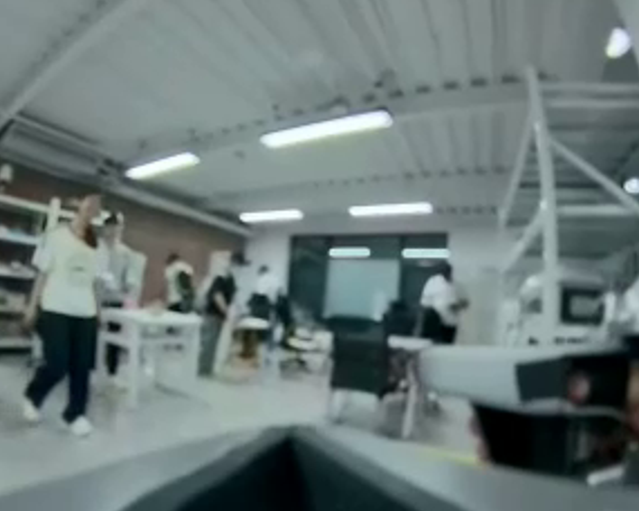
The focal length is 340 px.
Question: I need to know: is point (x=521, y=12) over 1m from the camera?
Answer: Yes.

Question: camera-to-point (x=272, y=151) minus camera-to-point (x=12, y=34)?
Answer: 2.43m.

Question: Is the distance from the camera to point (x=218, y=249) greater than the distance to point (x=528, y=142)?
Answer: Yes.

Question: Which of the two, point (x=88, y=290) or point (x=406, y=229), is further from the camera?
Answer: Point (x=406, y=229).

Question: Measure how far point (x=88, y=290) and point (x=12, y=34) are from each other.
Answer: 2.17m.

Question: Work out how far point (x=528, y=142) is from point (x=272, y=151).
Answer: 3.25m.

